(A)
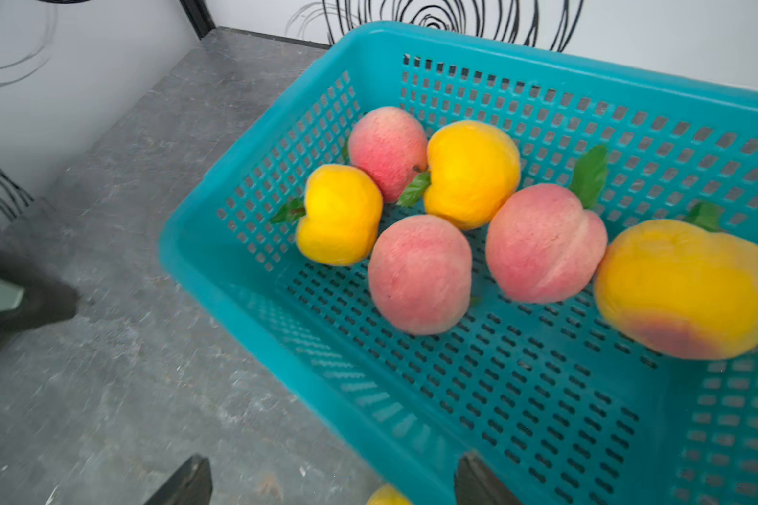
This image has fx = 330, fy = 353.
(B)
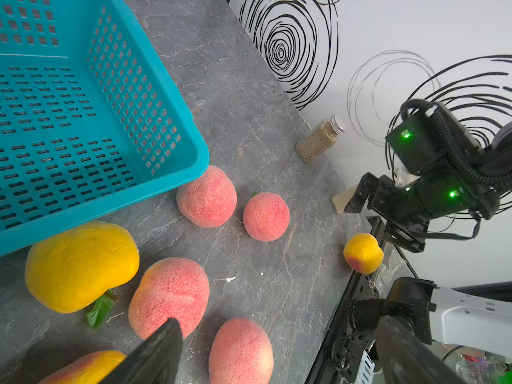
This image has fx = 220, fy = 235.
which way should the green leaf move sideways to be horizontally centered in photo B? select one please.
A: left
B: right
B
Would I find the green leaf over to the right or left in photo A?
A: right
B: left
A
